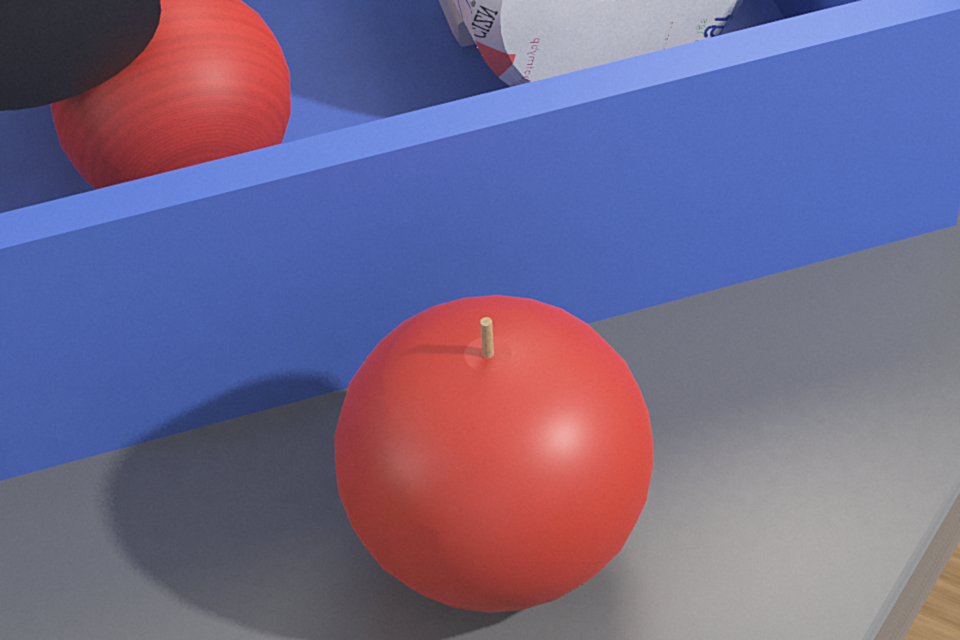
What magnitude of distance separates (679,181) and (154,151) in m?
0.13

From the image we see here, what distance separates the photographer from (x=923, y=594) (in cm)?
59.3

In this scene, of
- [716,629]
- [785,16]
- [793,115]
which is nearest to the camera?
[716,629]

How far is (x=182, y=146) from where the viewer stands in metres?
0.62

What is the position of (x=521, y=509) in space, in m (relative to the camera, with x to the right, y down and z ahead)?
(0.009, 0.040, 0.523)

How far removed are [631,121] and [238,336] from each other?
106 mm

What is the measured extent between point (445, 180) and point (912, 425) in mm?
129

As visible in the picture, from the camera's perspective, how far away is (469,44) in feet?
2.29

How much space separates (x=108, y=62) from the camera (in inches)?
23.86

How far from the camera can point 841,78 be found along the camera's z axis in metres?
0.59

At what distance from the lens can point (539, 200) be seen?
0.59 metres

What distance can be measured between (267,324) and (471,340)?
7.4cm

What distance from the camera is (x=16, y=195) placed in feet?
2.18

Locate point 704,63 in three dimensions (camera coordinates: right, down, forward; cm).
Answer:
(5.3, -6.0, 58.0)

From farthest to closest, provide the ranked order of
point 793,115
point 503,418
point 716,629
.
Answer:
point 793,115, point 716,629, point 503,418

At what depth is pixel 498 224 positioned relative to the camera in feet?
1.94

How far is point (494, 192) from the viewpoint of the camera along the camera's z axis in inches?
22.98

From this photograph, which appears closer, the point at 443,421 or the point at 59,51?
the point at 443,421

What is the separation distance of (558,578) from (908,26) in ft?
0.53

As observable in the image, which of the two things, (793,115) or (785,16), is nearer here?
(793,115)

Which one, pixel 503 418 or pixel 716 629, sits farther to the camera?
pixel 716 629

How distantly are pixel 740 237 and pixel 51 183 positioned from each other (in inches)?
7.35

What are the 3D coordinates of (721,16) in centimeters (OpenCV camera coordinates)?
(6.4, -8.0, 65.2)
